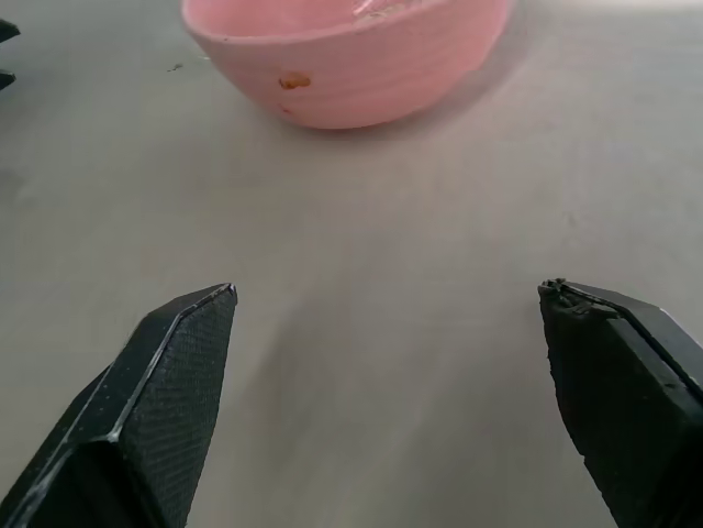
How much further away from here is the spot at <285, 282> than the spot at <618, 361>? I need it in centimeters. 6.9 cm
Judging by depth only, is the spot at <353, 353> nearer to the viewer than the spot at <375, 504>? Return a boolean. False
For the log: distance between the spot at <285, 282> and the spot at <618, 361>? I need it in centimeters. 9.3 cm
